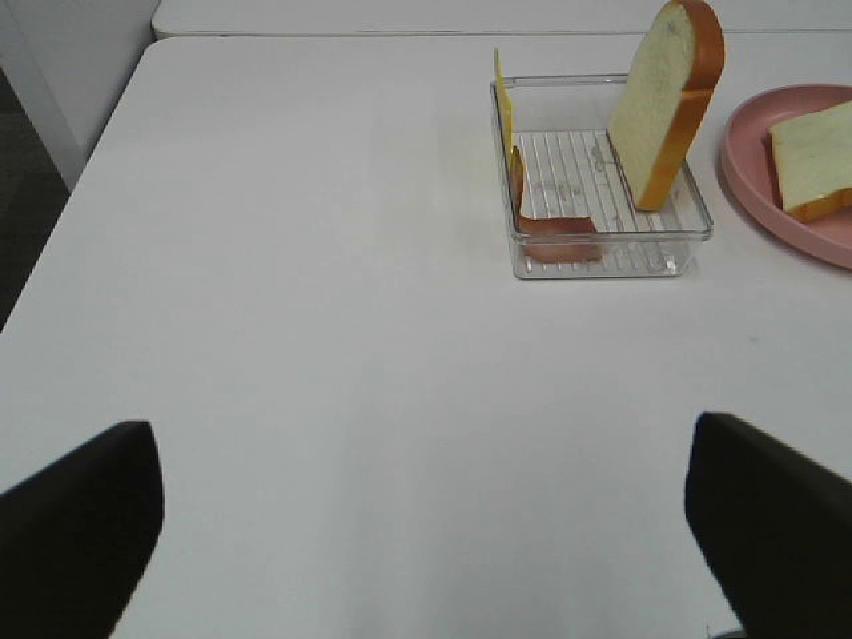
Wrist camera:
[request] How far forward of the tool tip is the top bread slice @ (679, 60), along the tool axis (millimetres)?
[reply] 371 millimetres.
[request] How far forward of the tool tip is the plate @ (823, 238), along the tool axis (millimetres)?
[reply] 335 millimetres.
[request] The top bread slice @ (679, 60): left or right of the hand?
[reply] Right.
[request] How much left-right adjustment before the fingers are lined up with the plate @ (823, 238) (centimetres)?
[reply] Right 28 centimetres.
